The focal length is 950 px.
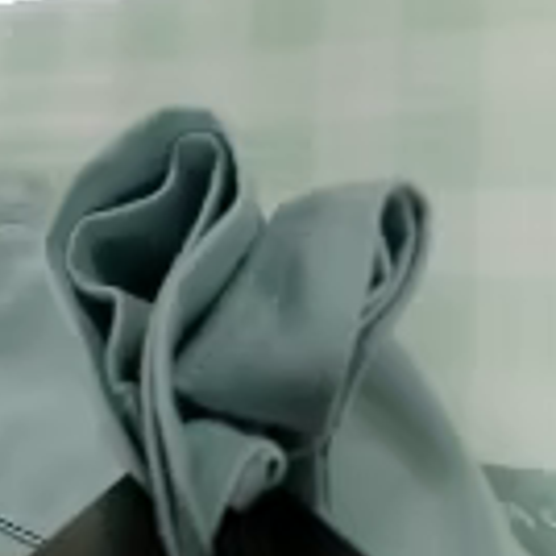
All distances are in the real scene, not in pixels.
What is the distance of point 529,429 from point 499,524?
0.040m

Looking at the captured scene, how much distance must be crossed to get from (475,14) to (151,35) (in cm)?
16.7

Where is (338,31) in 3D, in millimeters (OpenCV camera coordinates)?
(29, -120, 469)

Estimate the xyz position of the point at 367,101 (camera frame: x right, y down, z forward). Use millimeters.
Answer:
(41, -83, 454)

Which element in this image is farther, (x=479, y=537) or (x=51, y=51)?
(x=51, y=51)

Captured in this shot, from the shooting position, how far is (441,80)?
0.444 meters

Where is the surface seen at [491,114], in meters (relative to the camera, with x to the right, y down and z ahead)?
(0.093, -0.072, 0.432)

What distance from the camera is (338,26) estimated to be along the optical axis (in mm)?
469

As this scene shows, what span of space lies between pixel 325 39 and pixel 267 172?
0.072 meters

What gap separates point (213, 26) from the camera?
49.3 cm

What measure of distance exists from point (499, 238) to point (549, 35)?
95 mm

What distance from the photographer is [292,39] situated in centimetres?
47.6

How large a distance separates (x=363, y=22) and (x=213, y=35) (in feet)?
0.257

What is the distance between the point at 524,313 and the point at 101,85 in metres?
0.250

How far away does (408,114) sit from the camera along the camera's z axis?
0.445 metres

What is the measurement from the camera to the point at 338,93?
460 mm

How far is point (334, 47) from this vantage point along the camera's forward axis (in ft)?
1.534

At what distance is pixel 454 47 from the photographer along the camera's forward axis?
1.465 feet

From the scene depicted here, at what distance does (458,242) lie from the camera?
0.420 meters

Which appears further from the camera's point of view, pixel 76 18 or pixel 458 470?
pixel 76 18
